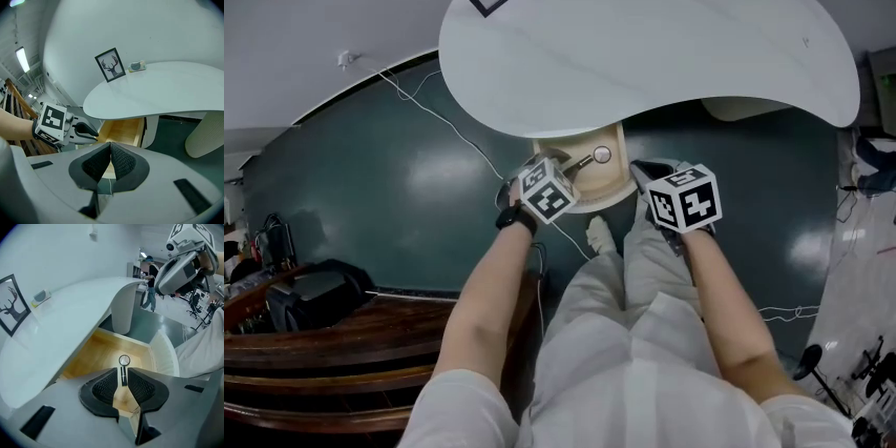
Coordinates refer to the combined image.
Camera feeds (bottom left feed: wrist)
Q1. How far away from the viewer does the makeup seen at (124,361) sit?
a. 27 centimetres b. 15 centimetres
A1. a

Q2. Compute the depth of the spot at (104,373) in camera coordinates.
a. 9 centimetres b. 6 centimetres c. 15 centimetres
A2. a

Q3. I want to know how far the spot at (79,369) is from the makeup seen at (124,361).
a. 10 centimetres b. 20 centimetres c. 5 centimetres d. 2 centimetres
A3. b

Q4. What distance is the spot at (87,300) from the camera at?
a. 8 centimetres b. 5 centimetres c. 15 centimetres d. 3 centimetres
A4. c

